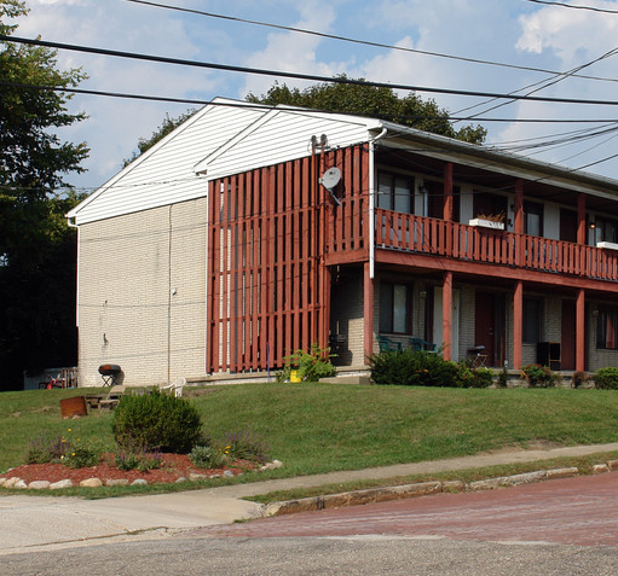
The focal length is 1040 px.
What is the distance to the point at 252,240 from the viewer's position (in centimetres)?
2934

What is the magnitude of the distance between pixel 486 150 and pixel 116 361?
14282 mm

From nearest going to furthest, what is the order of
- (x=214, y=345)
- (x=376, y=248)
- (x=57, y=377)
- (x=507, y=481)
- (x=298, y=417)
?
(x=507, y=481) < (x=298, y=417) < (x=376, y=248) < (x=214, y=345) < (x=57, y=377)

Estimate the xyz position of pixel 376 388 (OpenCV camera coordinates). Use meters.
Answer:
(1.46, 2.16, 22.40)

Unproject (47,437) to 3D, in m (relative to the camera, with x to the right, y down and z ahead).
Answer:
(-4.26, 2.44, 17.38)

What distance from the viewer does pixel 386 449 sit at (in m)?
17.3

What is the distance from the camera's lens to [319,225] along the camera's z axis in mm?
27045

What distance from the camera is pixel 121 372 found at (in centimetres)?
3386

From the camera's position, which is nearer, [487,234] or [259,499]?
[259,499]

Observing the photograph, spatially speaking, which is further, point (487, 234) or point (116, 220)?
point (116, 220)

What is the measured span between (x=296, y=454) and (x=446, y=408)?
3940mm

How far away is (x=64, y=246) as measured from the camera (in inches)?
1834

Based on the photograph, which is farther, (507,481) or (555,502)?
(507,481)

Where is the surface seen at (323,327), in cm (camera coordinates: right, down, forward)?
(38, 102, 2666)

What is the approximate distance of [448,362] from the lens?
25.3 metres

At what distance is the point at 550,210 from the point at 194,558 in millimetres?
26542

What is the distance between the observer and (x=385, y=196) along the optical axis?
28.1m

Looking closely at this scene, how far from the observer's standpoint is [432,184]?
2927cm

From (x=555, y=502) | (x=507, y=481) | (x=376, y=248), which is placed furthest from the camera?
(x=376, y=248)

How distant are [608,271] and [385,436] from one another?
16.3 metres

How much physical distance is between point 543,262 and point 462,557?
896 inches

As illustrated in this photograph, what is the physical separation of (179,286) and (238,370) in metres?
4.27

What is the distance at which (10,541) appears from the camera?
10.6 m
